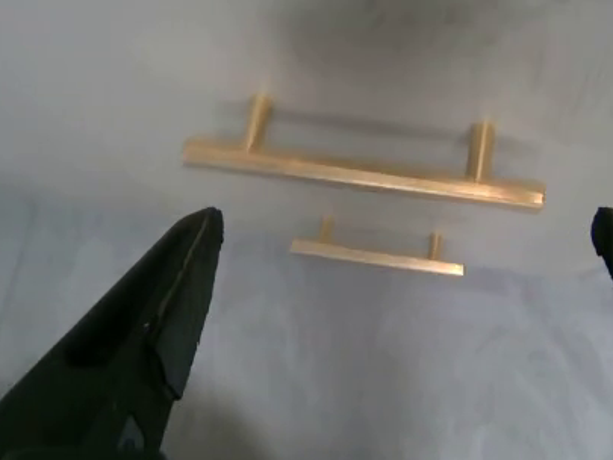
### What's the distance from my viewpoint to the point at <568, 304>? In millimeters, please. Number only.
590

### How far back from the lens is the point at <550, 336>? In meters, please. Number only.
0.59

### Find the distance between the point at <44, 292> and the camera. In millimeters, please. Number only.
718

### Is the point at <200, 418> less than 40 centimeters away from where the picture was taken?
no

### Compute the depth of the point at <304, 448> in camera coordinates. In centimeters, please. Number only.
62

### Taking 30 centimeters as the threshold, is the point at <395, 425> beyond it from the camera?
yes

